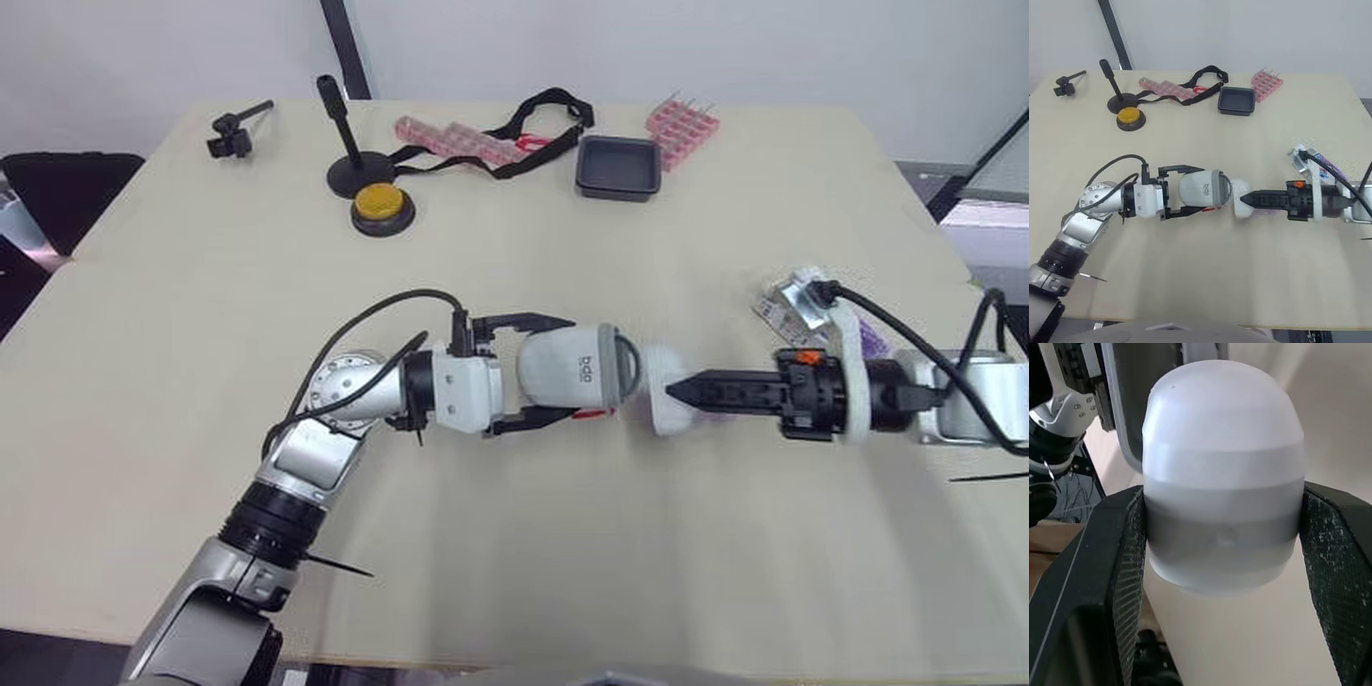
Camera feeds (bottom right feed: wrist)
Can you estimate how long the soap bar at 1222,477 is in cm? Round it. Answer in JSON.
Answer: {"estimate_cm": 6}
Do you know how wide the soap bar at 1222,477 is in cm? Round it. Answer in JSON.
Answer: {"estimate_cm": 4}
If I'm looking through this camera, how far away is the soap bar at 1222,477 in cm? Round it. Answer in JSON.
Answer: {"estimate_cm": 8}
